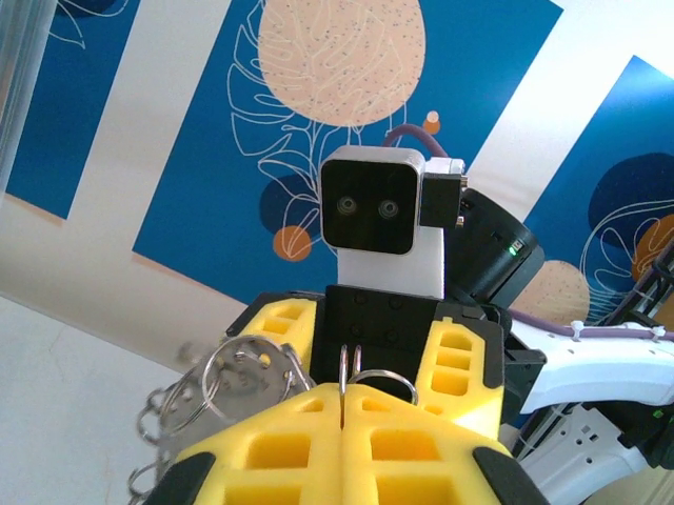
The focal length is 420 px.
Ranking the spot at (300, 355) and the spot at (305, 24) by depth, the farther comes out as the spot at (305, 24).
By my estimate, the spot at (311, 128) is 62.0 centimeters from the camera.
Seen from the camera, the spot at (572, 24) lies at a depth of 57.9 centimeters.
The vector from the spot at (300, 355) to the spot at (311, 128) has a length of 51.9 centimeters.
The distance separating the spot at (578, 115) and the spot at (587, 53) is roughly 8.5 centimeters.
The spot at (379, 102) lies at roughly 61.0 centimeters from the camera.
